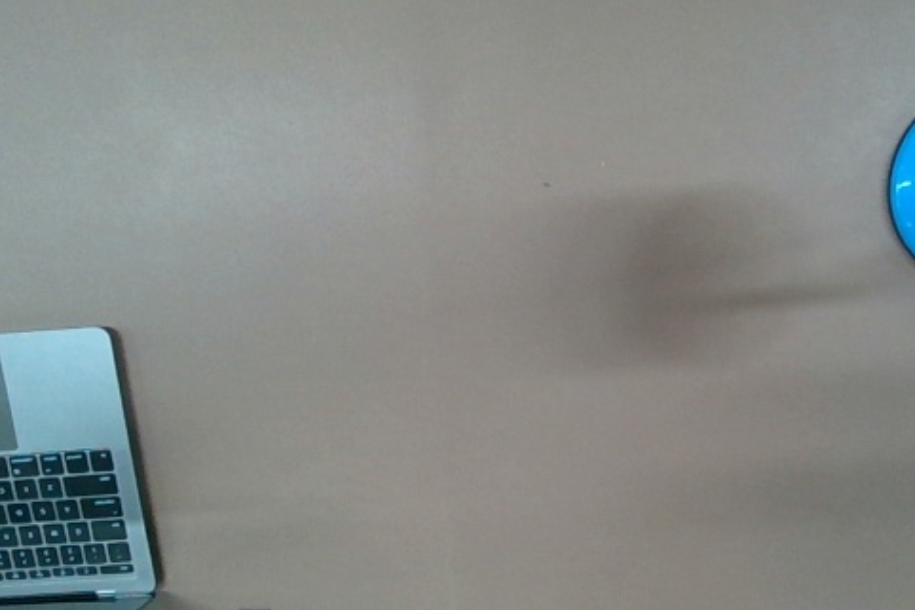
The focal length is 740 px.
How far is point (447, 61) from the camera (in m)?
0.50
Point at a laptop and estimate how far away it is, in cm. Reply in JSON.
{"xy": [42, 565], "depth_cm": 56.6}
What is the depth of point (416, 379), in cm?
54.2
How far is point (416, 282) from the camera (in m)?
0.53
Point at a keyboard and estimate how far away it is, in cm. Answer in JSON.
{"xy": [14, 517], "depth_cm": 55.8}
